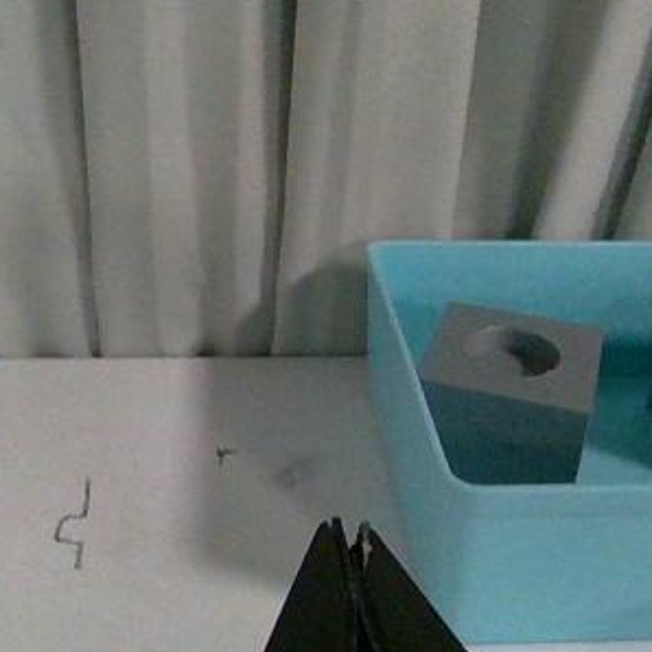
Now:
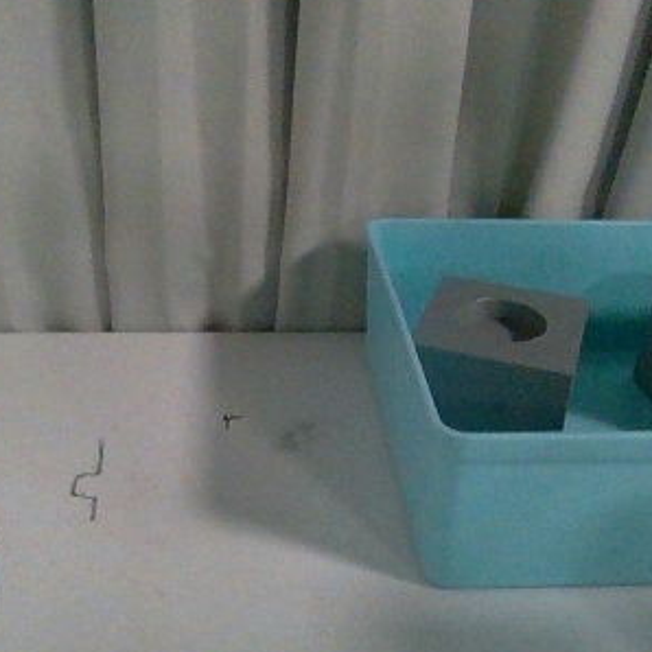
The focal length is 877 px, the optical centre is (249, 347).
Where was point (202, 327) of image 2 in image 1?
[195, 352]
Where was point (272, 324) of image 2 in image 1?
[268, 349]
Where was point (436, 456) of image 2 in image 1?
[445, 506]
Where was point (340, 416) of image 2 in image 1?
[340, 450]
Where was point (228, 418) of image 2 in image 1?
[222, 453]
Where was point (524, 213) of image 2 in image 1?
[533, 232]
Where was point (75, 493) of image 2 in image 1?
[59, 538]
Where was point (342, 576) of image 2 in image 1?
hidden
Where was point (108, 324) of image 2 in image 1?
[96, 350]
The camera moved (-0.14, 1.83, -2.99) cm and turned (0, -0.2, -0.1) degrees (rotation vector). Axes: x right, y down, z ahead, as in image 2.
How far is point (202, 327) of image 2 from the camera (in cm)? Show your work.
Match in image 1: (195, 352)
Lens distortion: small
With the camera's turn undone = (195, 352) rotated by (0, 0.2, 0.1) degrees = (198, 352)
Parallax in y = 352 - 327 = 25 px
Pixels from centre = 352 - 347 = 5 px
Depth = (focal length · move down - pixels from centre · move ahead) / parallax = (877 · 1.83 - 5 · (-2.99)) / 25 = (1604.91 - (-14.95)) / 25 = 1619.86 / 25 = 64.8 cm
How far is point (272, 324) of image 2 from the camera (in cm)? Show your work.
Match in image 1: (268, 349)
Lens distortion: small
With the camera's turn undone = (268, 349) rotated by (0, 0.2, 0.1) degrees = (271, 349)
Parallax in y = 349 - 324 = 25 px
Pixels from centre = 349 - 347 = 2 px
Depth = (focal length · move down - pixels from centre · move ahead) / parallax = (877 · 1.83 - 2 · (-2.99)) / 25 = (1604.91 - (-5.98)) / 25 = 1610.89 / 25 = 64.4 cm
